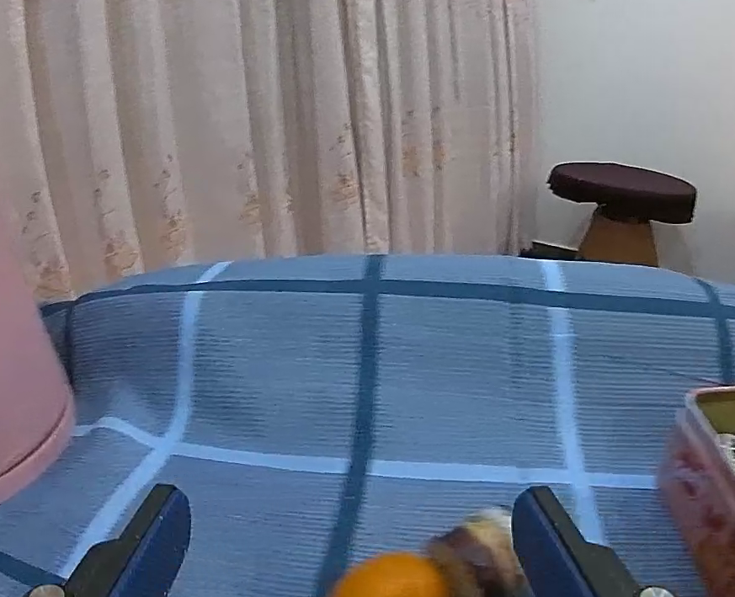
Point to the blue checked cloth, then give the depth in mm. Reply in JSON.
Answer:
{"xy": [258, 381], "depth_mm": 273}

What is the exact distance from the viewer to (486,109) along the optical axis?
1974 millimetres

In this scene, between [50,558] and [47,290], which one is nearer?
[50,558]

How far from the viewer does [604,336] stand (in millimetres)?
262

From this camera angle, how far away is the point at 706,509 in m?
0.162

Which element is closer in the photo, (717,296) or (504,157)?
(717,296)

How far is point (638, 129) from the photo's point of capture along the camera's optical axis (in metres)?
2.123

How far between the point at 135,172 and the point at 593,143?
6.917 ft

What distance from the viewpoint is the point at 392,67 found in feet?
4.763

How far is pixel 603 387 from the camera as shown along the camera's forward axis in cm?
25.2

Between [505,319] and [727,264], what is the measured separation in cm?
247.1

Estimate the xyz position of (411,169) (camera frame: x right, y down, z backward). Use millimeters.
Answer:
(142, -416, -1634)

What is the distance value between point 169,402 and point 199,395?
0.021 meters

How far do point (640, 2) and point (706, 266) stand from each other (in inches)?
51.00

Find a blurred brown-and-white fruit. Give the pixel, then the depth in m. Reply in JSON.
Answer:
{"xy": [477, 562], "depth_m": 0.148}

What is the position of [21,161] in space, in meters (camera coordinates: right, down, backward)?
(-0.579, -0.251, -0.717)

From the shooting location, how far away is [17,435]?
220 millimetres

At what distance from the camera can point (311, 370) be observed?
0.273 m

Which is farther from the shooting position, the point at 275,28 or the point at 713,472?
the point at 275,28
